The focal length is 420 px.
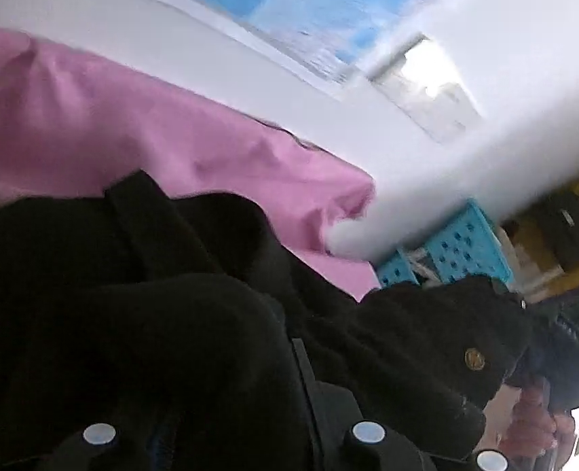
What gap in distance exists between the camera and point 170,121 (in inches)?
14.59

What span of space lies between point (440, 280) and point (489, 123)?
44.2cm

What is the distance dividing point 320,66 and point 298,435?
38.5cm

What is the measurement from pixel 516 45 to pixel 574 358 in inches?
15.67

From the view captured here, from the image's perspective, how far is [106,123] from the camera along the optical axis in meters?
0.33

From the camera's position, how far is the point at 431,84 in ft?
1.61

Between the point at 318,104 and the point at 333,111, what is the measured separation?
0.094ft

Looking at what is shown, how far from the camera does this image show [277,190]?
21.72 inches

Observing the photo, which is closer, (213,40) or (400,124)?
(213,40)

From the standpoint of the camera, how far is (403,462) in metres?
0.07

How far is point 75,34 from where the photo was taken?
26.1cm

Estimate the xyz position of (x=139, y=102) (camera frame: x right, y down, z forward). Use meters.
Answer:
(-0.128, -0.118, 0.336)

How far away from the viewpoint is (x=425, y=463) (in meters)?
0.07

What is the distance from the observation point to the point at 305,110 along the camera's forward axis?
457 millimetres

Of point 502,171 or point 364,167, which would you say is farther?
point 502,171

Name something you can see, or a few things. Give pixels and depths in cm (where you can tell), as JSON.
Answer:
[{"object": "black coat", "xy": [118, 299]}, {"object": "blue crate", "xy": [451, 245], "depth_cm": 94.6}, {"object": "pink bed", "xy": [105, 121], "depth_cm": 32.9}]

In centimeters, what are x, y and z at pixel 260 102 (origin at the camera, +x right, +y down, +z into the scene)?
(-2.7, -13.8, 41.9)

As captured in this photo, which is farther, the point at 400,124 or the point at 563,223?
the point at 563,223
